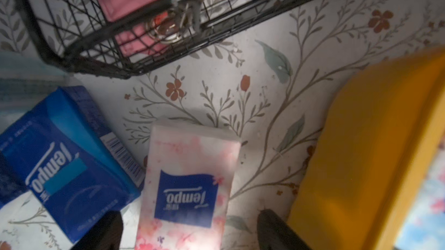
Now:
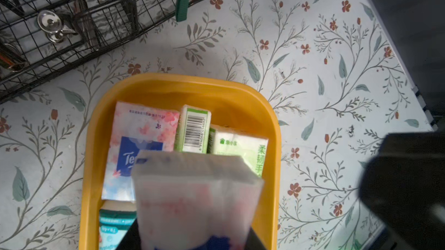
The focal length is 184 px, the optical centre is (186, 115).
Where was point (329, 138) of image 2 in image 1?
out of view
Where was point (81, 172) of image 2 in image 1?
[267, 175]
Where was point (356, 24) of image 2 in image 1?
out of view
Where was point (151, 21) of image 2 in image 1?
out of view
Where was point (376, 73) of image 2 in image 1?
out of view
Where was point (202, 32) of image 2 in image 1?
out of view
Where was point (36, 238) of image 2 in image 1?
out of view
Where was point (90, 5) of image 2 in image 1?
out of view
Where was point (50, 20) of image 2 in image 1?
out of view
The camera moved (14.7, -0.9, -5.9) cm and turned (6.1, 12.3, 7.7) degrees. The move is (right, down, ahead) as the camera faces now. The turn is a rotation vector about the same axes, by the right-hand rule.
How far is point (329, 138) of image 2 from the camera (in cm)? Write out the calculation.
Same point in image 1: out of view, so can't triangulate
Depth ≈ 25.6 cm
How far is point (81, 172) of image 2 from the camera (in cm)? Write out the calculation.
Same point in image 1: (267, 175)
Lens distortion: small
Without the rotation = (267, 175) rotated by (-6.1, -12.3, -7.7) degrees = (234, 184)
Shift in x = 234 − 81 = 153 px
Pixels from centre = 234 − 186 = 48 px
Depth = (focal length × move right − pixels from centre × move ahead) / shift = (184 × 14.7 − 48 × (-5.9)) / 153 = (2704.8 − (-283.2)) / 153 = 2988 / 153 = 19.5 cm
